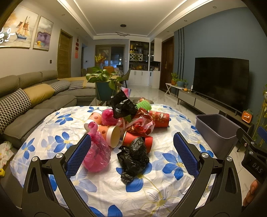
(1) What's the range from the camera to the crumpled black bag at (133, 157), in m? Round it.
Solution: 0.2 metres
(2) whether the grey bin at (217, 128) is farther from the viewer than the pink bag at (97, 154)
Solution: yes
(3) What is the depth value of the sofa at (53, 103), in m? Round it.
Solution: 1.1 metres
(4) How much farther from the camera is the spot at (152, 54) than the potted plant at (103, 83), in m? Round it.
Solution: 3.7 metres
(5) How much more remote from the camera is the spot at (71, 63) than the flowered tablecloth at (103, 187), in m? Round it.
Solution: 2.8 metres
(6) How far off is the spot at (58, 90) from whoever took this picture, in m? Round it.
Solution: 1.6 metres
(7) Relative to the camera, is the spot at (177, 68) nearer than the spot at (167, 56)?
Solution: yes
